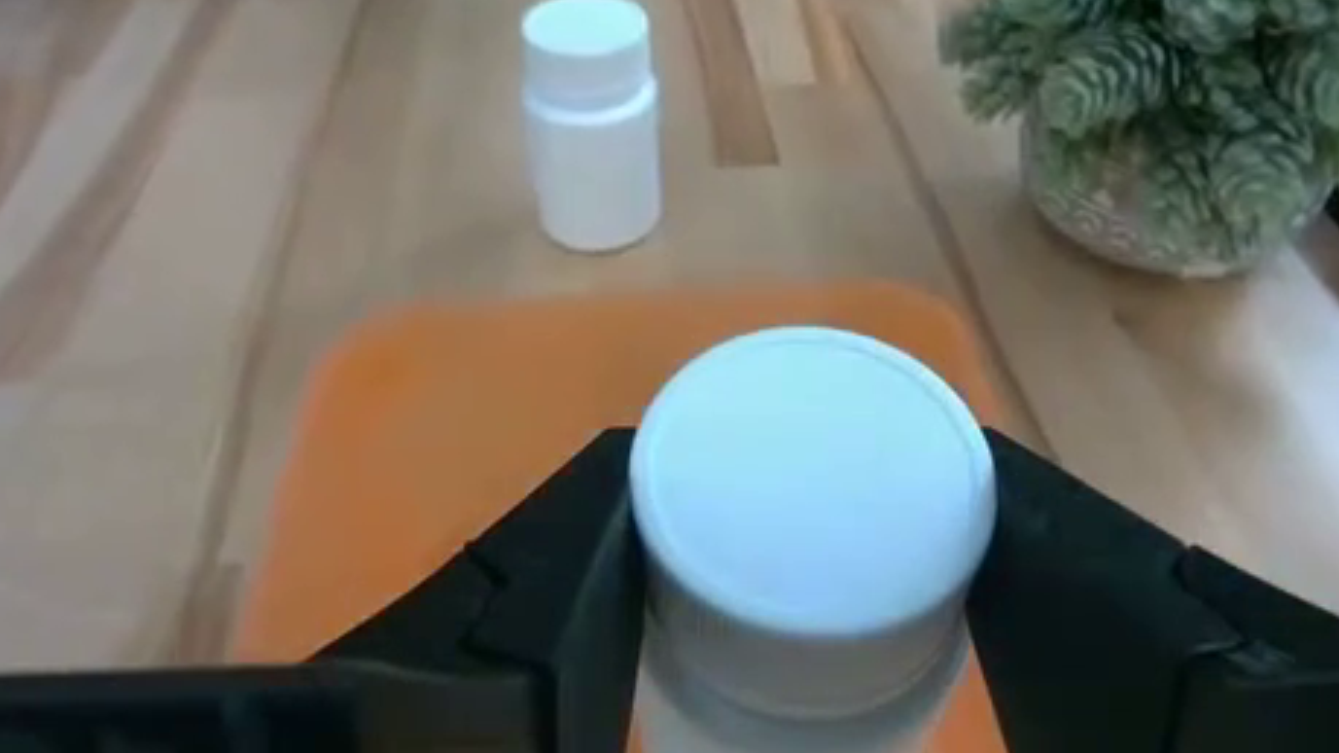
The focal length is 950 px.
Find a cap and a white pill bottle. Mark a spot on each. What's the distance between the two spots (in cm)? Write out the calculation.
Cap: pixel (794, 672), depth ≈ 9.0 cm
White pill bottle: pixel (812, 515), depth ≈ 9.2 cm
Gap in the image plane ≈ 1.5 cm
Depth gap = 9.2 - 9.0 = 0.2 cm
Distance = √(gap in the image plane² + depth gap²) = √(1.5² + 0.2²) = 1.5 cm
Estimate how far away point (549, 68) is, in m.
0.26
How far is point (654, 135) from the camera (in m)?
0.29
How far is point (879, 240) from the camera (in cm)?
31.5
